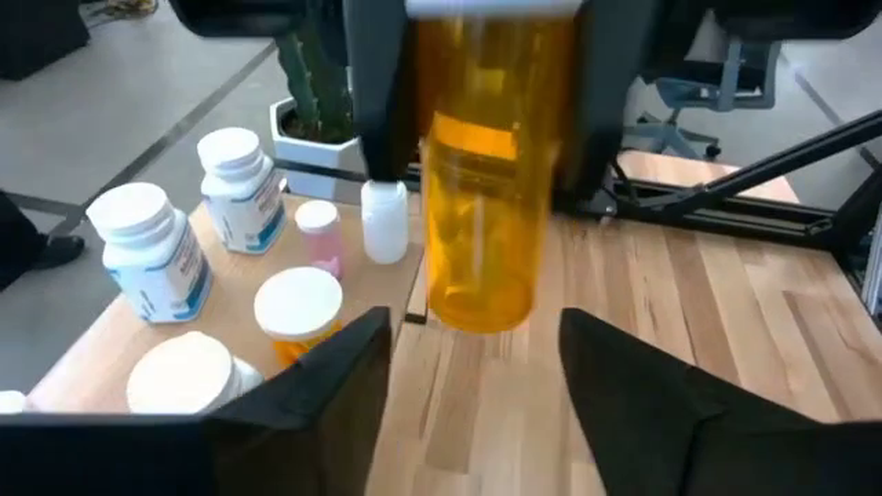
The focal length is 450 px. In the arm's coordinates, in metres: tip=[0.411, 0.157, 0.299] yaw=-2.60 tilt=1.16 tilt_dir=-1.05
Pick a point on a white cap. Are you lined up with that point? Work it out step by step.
White cap: at (298, 301)
Where the gripper would land if lowered straight down: (485, 329)
Offset right in the picture ~ -0.084 m
Offset up in the picture ~ 0.088 m
Picture right, in the arm's axes = (cos(yaw), sin(yaw)) = (cos(-2.60), sin(-2.60)) = (-0.857, -0.516)
Picture up, in the arm's axes = (-sin(yaw), cos(yaw)) = (0.516, -0.857)
Move = offset right * picture right + offset up * picture up = -0.084 * (-0.857, -0.516) + 0.088 * (0.516, -0.857) = (0.117, -0.032) m
New position = tip + move = (0.411, 0.157) + (0.117, -0.032) = (0.528, 0.125) m
Distance to move = sqrt(0.117**2 + (-0.032)**2) = 0.121 m
Lined up (within 0.02 m)? 0.121 >= 0.02, so no
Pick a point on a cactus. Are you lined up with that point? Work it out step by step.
Cactus: at (320, 123)
Where the gripper would land if lowered straight down: (485, 329)
Offset right in the picture ~ -0.143 m
Offset up in the picture ~ 0.391 m
Picture right, in the arm's axes = (cos(yaw), sin(yaw)) = (cos(-2.60), sin(-2.60)) = (-0.857, -0.516)
Picture up, in the arm's axes = (-sin(yaw), cos(yaw)) = (0.516, -0.857)
Move = offset right * picture right + offset up * picture up = -0.143 * (-0.857, -0.516) + 0.391 * (0.516, -0.857) = (0.324, -0.261) m
New position = tip + move = (0.411, 0.157) + (0.324, -0.261) = (0.735, -0.104) m
Distance to move = sqrt(0.324**2 + (-0.261)**2) = 0.416 m
Lined up (within 0.02 m)? 0.416 >= 0.02, so no
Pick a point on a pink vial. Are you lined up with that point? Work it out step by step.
Pink vial: at (317, 218)
Where the gripper would land if lowered straight down: (485, 329)
Offset right in the picture ~ -0.090 m
Offset up in the picture ~ 0.161 m
Picture right, in the arm's axes = (cos(yaw), sin(yaw)) = (cos(-2.60), sin(-2.60)) = (-0.857, -0.516)
Picture up, in the arm's axes = (-sin(yaw), cos(yaw)) = (0.516, -0.857)
Move = offset right * picture right + offset up * picture up = -0.090 * (-0.857, -0.516) + 0.161 * (0.516, -0.857) = (0.160, -0.092) m
New position = tip + move = (0.411, 0.157) + (0.160, -0.092) = (0.571, 0.065) m
Distance to move = sqrt(0.160**2 + (-0.092)**2) = 0.185 m
Lined up (within 0.02 m)? 0.185 >= 0.02, so no
